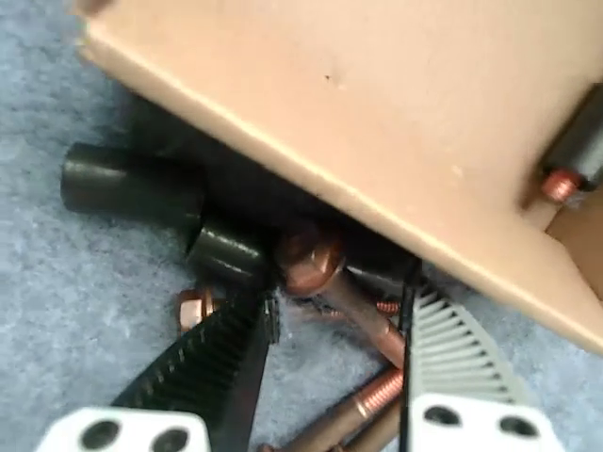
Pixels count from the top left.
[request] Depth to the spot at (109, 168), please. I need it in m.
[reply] approximately 0.106 m
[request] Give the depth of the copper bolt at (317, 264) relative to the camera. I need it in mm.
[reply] approximately 108 mm
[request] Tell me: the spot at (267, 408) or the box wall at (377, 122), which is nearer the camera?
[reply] the box wall at (377, 122)
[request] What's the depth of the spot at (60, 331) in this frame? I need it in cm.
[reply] approximately 12.8 cm
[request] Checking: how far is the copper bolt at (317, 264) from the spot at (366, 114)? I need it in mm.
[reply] approximately 46 mm
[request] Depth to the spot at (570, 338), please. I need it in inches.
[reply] approximately 3.9 in
